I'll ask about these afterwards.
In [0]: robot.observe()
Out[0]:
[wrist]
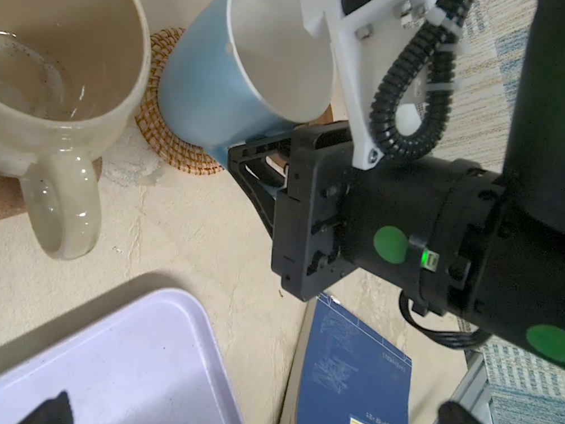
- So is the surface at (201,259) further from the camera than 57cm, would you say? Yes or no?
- no
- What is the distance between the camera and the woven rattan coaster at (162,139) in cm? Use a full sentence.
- Relative to the camera, the woven rattan coaster at (162,139) sits at a depth of 26.4cm.
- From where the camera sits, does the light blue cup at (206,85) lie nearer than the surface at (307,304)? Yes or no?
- yes
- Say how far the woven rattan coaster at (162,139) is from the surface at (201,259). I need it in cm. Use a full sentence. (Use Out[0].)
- The woven rattan coaster at (162,139) and the surface at (201,259) sit about 8.8cm from each other.
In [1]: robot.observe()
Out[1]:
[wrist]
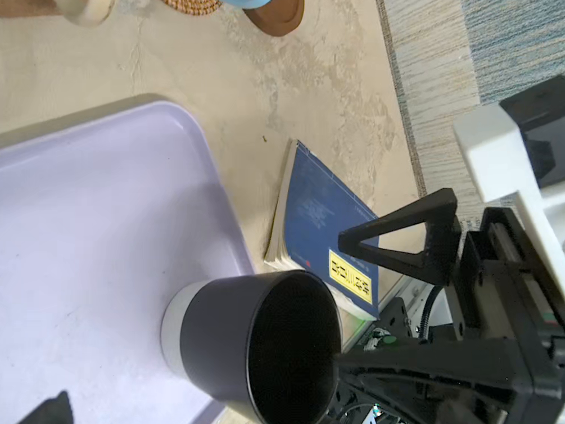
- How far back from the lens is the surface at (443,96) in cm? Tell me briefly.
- The camera is separated from the surface at (443,96) by 64.0cm.
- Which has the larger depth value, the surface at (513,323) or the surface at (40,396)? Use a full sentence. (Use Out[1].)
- Of the surface at (513,323) and the surface at (40,396), the one farther from the camera is the surface at (40,396).
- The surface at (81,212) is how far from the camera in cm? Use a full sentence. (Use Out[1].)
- The z-distance from the camera to the surface at (81,212) is 23.3cm.
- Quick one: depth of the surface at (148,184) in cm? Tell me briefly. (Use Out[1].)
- The camera depth at the surface at (148,184) is 27.0cm.
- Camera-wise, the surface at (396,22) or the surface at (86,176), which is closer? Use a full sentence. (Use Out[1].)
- Of the surface at (396,22) and the surface at (86,176), the shallower in depth is the surface at (86,176).
